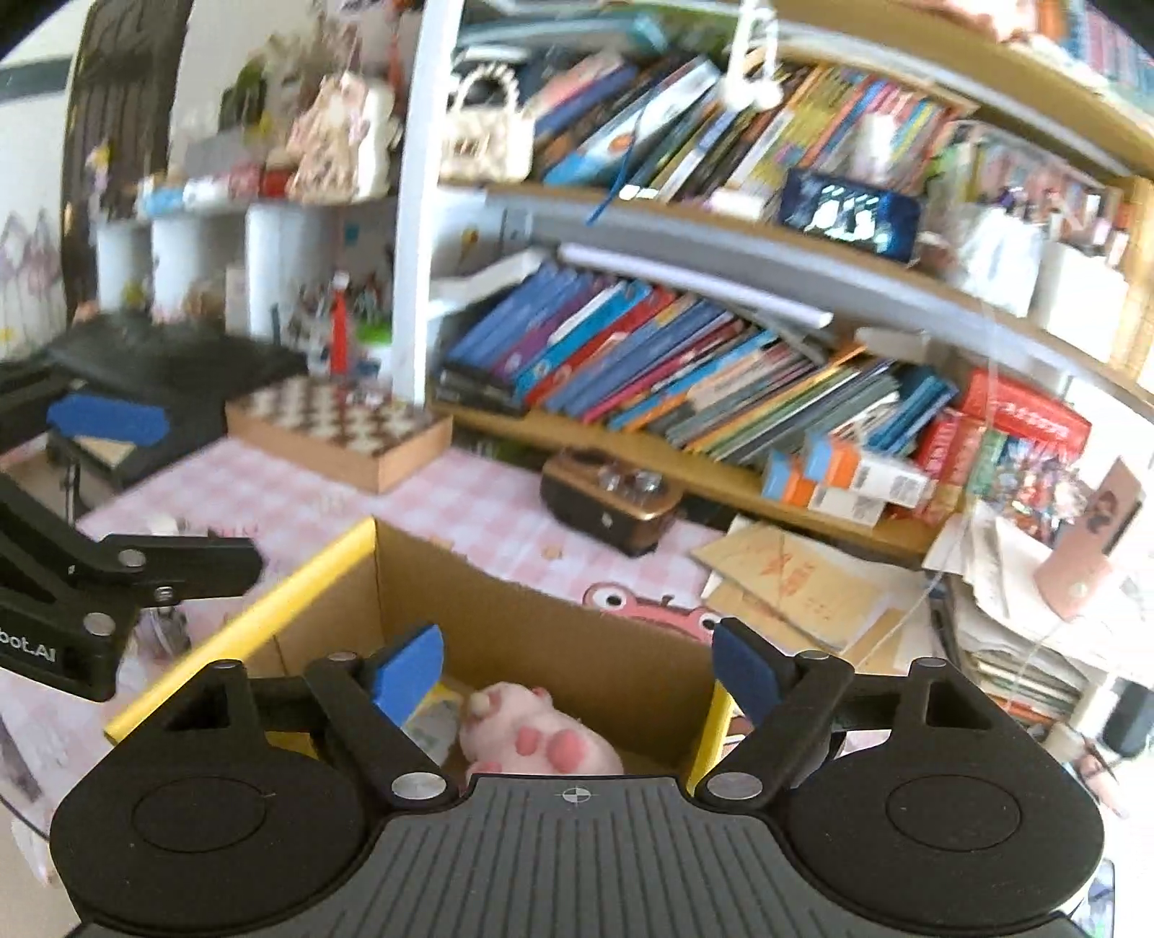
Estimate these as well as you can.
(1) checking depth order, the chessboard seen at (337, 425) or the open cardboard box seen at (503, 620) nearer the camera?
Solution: Between the chessboard seen at (337, 425) and the open cardboard box seen at (503, 620), the lens is nearest to the open cardboard box.
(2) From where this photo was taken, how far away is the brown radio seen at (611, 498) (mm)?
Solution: The z-distance from the camera to the brown radio seen at (611, 498) is 508 millimeters.
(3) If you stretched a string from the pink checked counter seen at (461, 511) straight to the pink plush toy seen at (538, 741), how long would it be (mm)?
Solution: A straight line from the pink checked counter seen at (461, 511) to the pink plush toy seen at (538, 741) would be 330 millimeters long.
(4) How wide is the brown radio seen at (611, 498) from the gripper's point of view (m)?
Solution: A gripper closing on the brown radio seen at (611, 498) needs an opening of about 0.081 meters.
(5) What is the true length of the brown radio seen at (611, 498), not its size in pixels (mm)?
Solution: End to end, the brown radio seen at (611, 498) spans about 139 millimeters.
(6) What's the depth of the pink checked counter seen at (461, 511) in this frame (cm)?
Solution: The camera is separated from the pink checked counter seen at (461, 511) by 54.7 centimeters.
